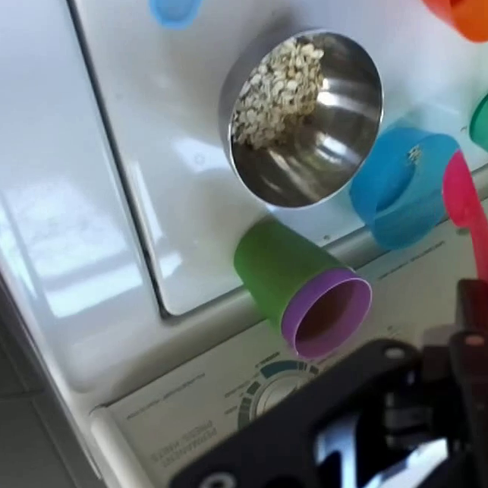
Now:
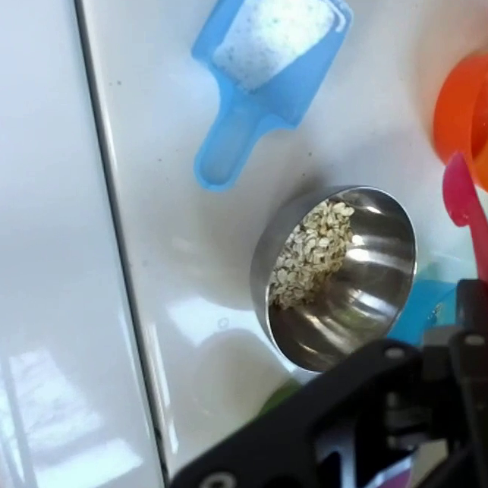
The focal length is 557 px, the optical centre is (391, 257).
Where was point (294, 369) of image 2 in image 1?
[267, 206]
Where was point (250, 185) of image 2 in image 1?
[217, 22]
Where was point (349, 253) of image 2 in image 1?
[319, 96]
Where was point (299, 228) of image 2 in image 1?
[266, 69]
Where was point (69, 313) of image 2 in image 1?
[50, 142]
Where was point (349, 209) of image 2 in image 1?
[318, 51]
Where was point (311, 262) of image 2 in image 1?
[280, 104]
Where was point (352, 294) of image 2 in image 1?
[320, 137]
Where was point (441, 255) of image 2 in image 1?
[423, 102]
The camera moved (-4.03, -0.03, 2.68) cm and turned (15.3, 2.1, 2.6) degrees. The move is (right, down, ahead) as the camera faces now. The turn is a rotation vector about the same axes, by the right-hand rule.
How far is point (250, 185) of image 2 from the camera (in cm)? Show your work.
In image 1: (217, 22)
Lens distortion: small
Without the rotation = (217, 22) rotated by (-15.3, -2.1, -2.6) degrees = (201, 189)
Parallax in x = 201 - 250 = -49 px
Pixels from centre = 201 - 391 = -190 px
Depth = (focal length * move right - pixels from centre * move ahead) / parallax = (557 * (-4.03) - (-190) * 2.68) / (-49) = (-2244.71 - (-509.2)) / (-49) = -1735.51 / (-49) = 35.4 cm
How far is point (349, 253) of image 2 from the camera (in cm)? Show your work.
In image 1: (319, 96)
Lens distortion: small
Without the rotation = (319, 96) rotated by (-15.3, -2.1, -2.6) degrees = (298, 252)
Parallax in x = 298 - 349 = -51 px
Pixels from centre = 298 - 391 = -93 px
Depth = (focal length * move right - pixels from centre * move ahead) / parallax = (557 * (-4.03) - (-93) * 2.68) / (-51) = (-2244.71 - (-249.24)) / (-51) = -1995.47 / (-51) = 39.1 cm
